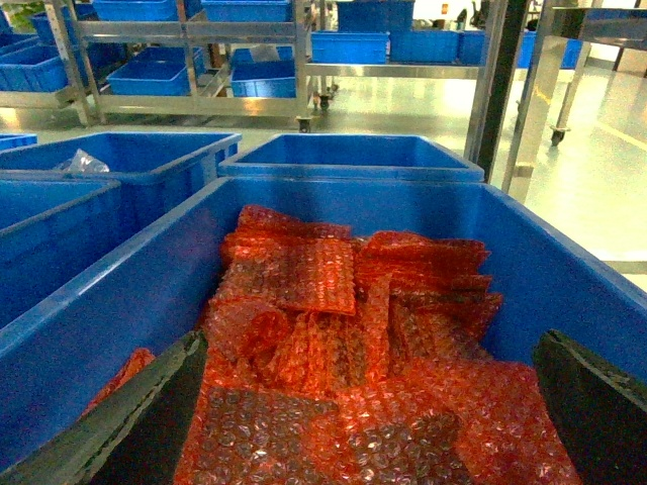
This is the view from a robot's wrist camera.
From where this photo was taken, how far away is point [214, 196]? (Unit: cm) about 45.7 centimeters
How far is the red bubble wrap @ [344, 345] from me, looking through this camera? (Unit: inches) about 13.2 inches
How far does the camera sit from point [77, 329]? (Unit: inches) about 9.0 inches
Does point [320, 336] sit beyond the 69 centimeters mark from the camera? no
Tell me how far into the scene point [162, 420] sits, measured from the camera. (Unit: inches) about 3.0 inches
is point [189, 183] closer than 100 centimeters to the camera yes
